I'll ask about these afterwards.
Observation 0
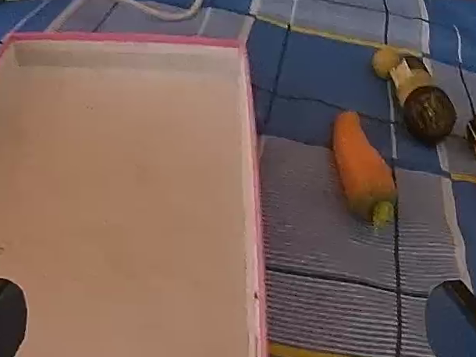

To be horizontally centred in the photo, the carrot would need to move left.
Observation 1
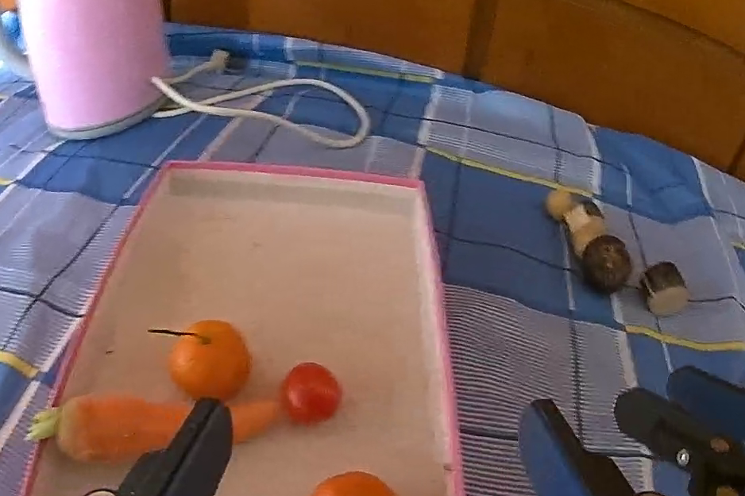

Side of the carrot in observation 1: left.
